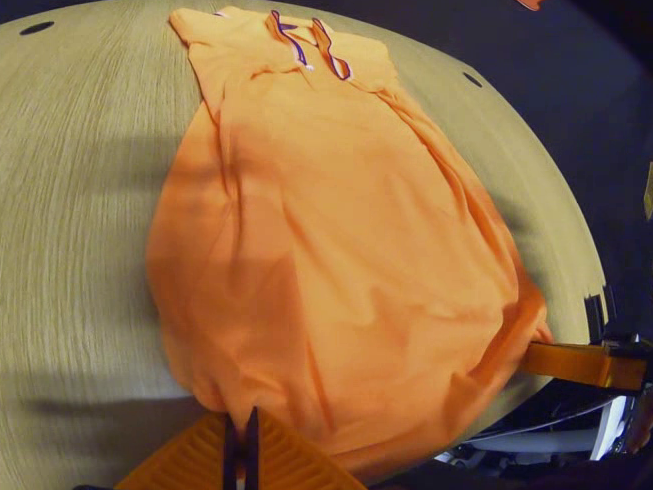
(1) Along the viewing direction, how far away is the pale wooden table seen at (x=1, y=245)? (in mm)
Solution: ~111 mm
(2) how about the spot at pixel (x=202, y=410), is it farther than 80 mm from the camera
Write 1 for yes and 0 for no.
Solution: 1
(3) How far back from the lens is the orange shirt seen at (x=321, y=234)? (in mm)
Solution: ~198 mm
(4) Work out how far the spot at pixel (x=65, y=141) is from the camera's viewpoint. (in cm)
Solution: ~15.8 cm
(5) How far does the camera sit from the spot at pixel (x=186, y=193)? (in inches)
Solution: ~6.9 in
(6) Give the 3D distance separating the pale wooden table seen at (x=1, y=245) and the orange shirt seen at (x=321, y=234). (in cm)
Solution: ~19.8 cm
